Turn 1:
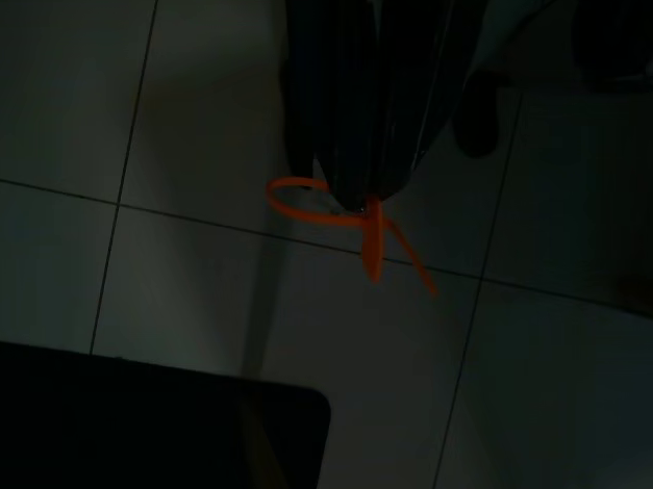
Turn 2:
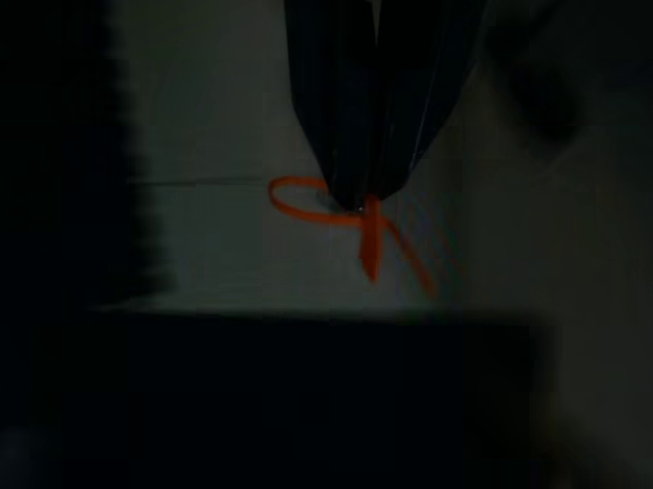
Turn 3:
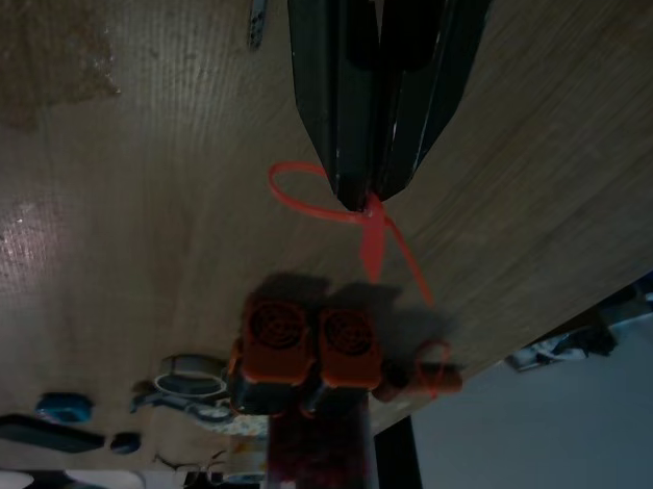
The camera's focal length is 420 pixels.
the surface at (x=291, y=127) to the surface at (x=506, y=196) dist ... 13.6cm
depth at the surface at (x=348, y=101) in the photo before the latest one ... 7.5cm
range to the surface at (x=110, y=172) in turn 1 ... 64.7cm
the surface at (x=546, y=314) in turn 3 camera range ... 37.5cm
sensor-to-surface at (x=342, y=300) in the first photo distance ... 69.4cm
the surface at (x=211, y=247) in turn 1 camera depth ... 66.7cm
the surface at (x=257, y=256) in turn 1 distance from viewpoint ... 67.4cm
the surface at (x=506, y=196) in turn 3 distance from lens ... 24.9cm
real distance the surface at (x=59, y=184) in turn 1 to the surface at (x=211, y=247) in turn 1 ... 24.8cm
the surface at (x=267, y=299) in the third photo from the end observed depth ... 68.2cm
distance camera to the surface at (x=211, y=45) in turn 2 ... 85.8cm
